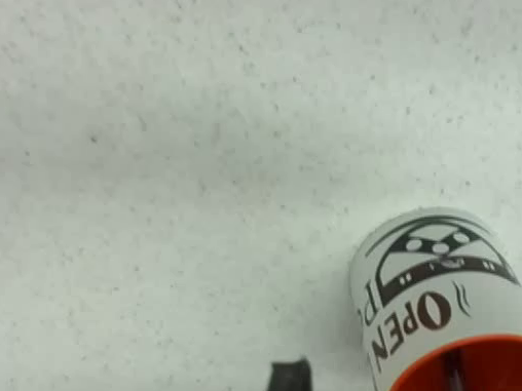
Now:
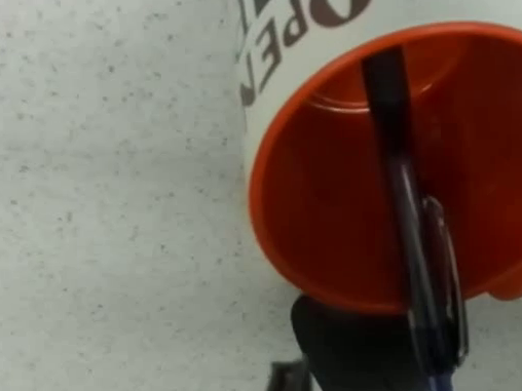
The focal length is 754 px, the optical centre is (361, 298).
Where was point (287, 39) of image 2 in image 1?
[405, 329]
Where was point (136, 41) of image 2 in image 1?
[294, 294]
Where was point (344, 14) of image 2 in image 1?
[437, 323]
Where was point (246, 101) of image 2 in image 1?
[378, 353]
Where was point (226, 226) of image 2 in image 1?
out of view
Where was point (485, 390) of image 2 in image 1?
out of view
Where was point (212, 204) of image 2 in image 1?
[321, 383]
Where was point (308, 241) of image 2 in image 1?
out of view
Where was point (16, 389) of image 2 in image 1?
out of view
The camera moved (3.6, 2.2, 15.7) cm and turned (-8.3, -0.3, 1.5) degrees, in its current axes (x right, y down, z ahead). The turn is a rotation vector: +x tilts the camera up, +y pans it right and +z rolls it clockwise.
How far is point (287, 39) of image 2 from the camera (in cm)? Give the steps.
In image 1: (405, 329)
Lens distortion: small
With the camera's turn undone = (405, 329) rotated by (8.3, 0.3, -1.5) degrees = (409, 218)
Disparity in y = 218 - 39 = 179 px
Pixels from centre = 218 - 298 = -80 px
Depth = (focal length · move down - pixels from centre · move ahead) / disparity = (754 · 2.2 - (-80) · 15.7) / 179 = (1658.8 - (-1256)) / 179 = 2914.8 / 179 = 16.3 cm
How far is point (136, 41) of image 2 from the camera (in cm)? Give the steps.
In image 1: (294, 294)
Lens distortion: small
With the camera's turn undone = (294, 294) rotated by (8.3, 0.3, -1.5) degrees = (296, 186)
Disparity in x = 296 - 136 = 160 px
Pixels from centre = 296 - 361 = -65 px
Depth = (focal length · move right - pixels from centre · move ahead) / disparity = (754 · 3.6 - (-65) · 15.7) / 160 = (2714.4 - (-1020.5)) / 160 = 3734.9 / 160 = 23.3 cm
